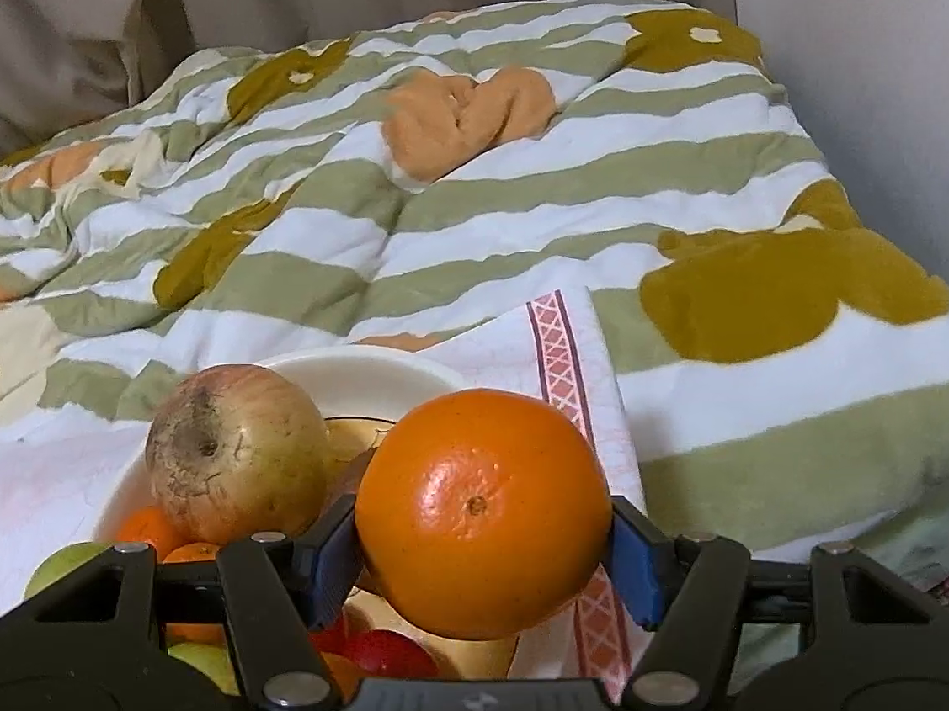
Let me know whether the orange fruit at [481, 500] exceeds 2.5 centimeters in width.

Yes

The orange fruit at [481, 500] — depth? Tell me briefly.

Roughly 11.4 centimeters from the viewpoint.

